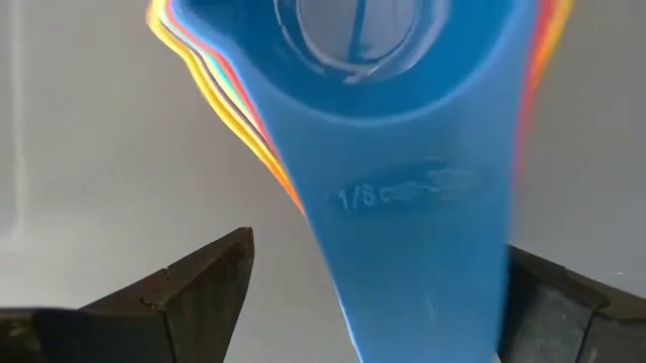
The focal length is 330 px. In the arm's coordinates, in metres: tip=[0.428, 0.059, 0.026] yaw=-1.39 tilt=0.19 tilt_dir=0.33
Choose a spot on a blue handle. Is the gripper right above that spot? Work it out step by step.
Blue handle: pixel (485, 292)
Going straight down, the gripper lands at: (356, 242)
Error right in the image: about 0.030 m
Error up in the image: about -0.003 m
Image right, in the arm's axes = (cos(yaw), sin(yaw)) = (cos(-1.39), sin(-1.39)) = (0.180, -0.984)
Image up, in the arm's axes = (-sin(yaw), cos(yaw)) = (0.984, 0.180)
Move = error right * image right + error up * image up = 0.030 * (0.180, -0.984) + (-0.003) * (0.984, 0.180) = (0.002, -0.030) m
New position = tip + move = (0.428, 0.059) + (0.002, -0.030) = (0.430, 0.029) m
Length of the move = sqrt(0.002^2 + (-0.030)^2) = 0.030 m
Lined up (within 0.02 m)? 0.030 >= 0.02, so no
